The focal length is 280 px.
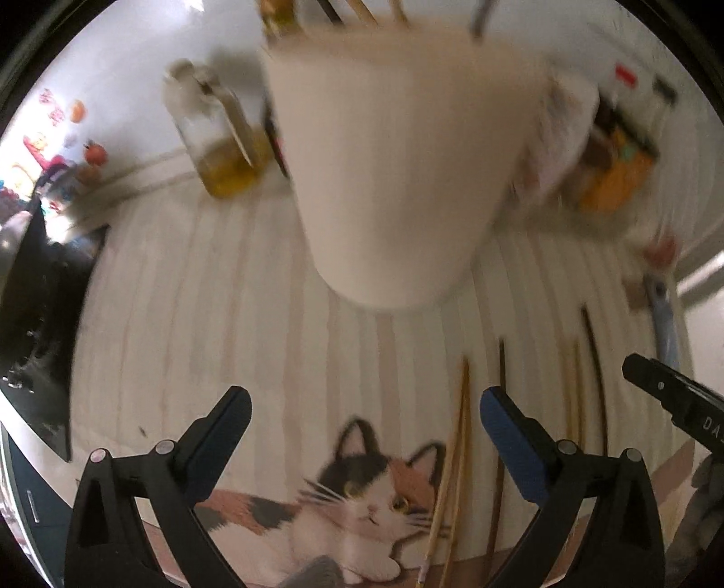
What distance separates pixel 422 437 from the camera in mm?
202

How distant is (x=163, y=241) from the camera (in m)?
0.278

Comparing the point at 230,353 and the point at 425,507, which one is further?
the point at 230,353

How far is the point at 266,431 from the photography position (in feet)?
0.672

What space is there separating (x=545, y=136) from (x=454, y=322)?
194mm

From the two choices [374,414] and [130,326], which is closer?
[374,414]

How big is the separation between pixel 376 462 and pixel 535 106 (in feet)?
0.822

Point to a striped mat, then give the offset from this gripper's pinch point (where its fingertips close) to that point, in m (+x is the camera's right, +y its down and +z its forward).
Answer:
(204, 317), offset (-0.159, -0.026, 0.111)

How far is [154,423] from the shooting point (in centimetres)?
20.2

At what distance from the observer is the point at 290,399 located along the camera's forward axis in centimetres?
21.5

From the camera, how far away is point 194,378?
0.220 metres

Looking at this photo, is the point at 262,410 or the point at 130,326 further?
the point at 130,326

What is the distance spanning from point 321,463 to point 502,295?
222mm

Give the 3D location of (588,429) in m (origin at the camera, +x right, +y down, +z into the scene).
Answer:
(0.224, 0.122, 0.192)

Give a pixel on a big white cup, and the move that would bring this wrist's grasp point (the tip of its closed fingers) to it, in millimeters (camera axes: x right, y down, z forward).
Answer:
[394,172], offset (13, -94, -21)

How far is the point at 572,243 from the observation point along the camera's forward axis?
26.8 centimetres

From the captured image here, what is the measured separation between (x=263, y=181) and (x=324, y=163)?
0.765ft

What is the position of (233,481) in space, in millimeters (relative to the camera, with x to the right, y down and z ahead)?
(-115, 150, 187)

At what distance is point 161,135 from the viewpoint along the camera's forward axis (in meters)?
0.249
